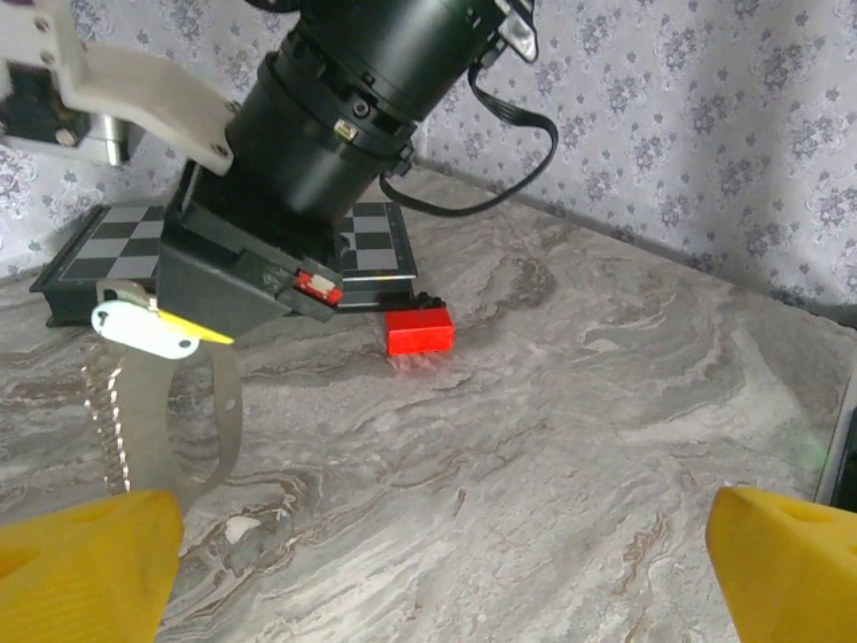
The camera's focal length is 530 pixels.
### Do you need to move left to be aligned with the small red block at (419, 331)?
Yes

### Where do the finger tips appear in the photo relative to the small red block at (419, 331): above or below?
Below

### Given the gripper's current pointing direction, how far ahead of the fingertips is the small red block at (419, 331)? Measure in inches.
14.2 in

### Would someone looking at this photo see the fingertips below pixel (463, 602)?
No

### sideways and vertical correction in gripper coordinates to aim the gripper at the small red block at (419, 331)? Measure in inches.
Left: 0.8 in, then down: 5.6 in

